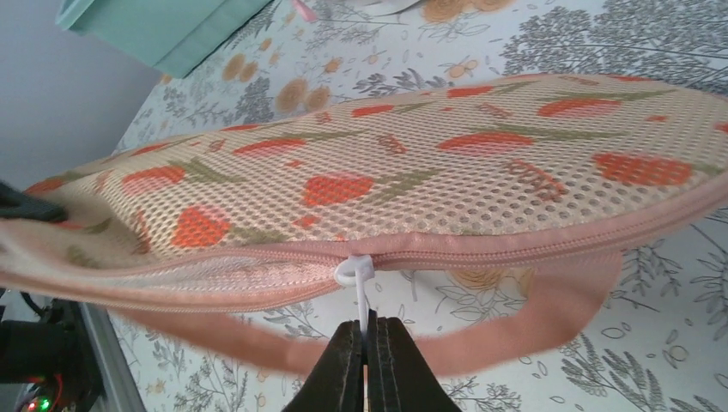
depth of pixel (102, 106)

608 mm.

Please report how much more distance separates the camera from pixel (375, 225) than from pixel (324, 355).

40 mm.

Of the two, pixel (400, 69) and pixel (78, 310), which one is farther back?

Pixel (78, 310).

